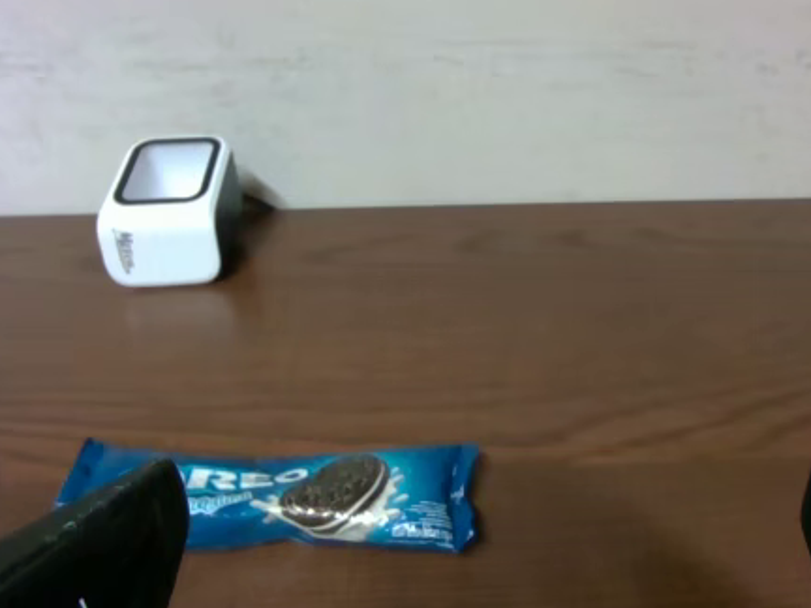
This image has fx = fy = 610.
Check whether the Oreo pack sits less than 10 cm away from the jaw tips. True or false?
False
